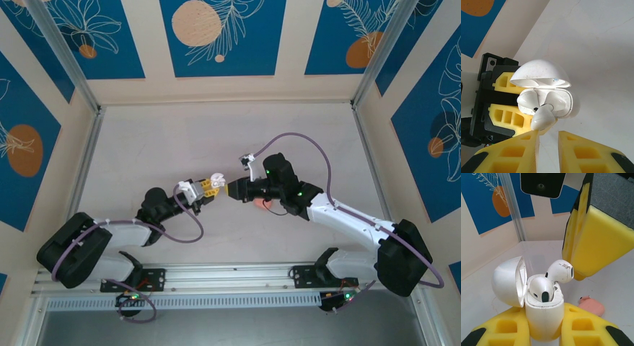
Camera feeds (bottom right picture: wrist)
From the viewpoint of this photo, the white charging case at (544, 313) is 7 cm away.
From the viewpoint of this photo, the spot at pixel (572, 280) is 41 cm away.
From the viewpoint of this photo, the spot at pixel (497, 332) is 7 cm away.
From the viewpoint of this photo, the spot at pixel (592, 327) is 7 cm away.
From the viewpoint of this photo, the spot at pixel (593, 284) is 38 cm away.
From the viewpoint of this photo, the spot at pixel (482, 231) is 66 cm away.
